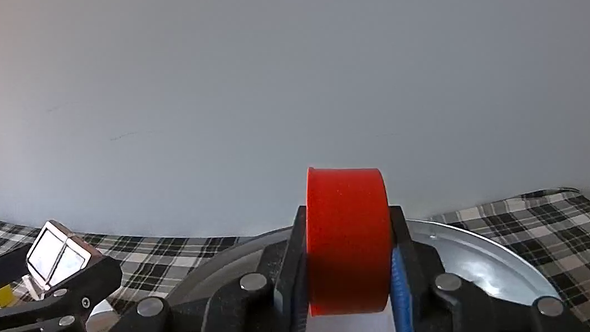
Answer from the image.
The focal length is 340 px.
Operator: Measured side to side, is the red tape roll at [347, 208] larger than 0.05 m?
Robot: No.
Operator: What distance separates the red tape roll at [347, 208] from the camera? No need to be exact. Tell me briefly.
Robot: Depth: 0.10 m.
